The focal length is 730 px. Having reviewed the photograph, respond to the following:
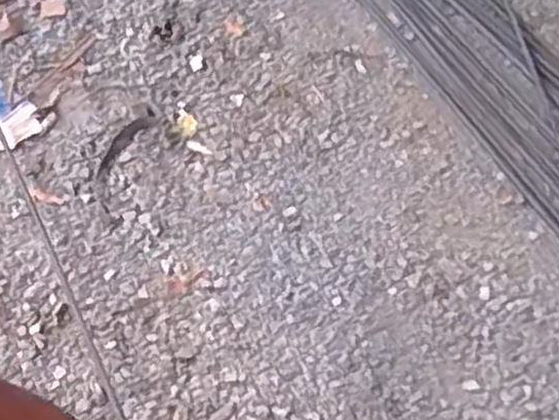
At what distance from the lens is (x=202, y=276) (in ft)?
2.271

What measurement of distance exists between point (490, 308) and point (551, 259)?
0.282 feet

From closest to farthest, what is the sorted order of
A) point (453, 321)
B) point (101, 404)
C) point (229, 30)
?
1. point (101, 404)
2. point (453, 321)
3. point (229, 30)

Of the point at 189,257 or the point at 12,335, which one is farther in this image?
the point at 189,257

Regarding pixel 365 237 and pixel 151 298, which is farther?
pixel 365 237

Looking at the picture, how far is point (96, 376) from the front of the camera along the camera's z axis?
0.623 meters

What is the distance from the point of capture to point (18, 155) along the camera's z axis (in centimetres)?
73.9

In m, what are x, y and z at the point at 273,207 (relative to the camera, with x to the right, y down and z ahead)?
(-0.008, -0.003, 0.748)

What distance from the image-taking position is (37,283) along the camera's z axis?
2.166 ft

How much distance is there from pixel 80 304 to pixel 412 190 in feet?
1.140

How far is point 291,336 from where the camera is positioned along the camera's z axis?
670mm

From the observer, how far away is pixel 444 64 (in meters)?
0.887

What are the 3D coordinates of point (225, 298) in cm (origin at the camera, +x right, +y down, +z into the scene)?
(-5.1, 8.0, 68.2)

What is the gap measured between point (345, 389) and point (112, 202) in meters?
0.276

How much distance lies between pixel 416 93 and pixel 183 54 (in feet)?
0.860

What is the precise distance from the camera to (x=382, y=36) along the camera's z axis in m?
0.902

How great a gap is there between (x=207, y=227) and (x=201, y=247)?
0.026 metres

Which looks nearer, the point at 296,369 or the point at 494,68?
the point at 296,369

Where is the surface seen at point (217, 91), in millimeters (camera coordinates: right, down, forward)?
(-69, -131, 816)

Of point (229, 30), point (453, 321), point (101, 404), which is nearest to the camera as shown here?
point (101, 404)

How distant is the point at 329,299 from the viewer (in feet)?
2.280

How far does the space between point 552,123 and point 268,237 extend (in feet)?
1.099

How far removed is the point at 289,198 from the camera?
2.477 feet
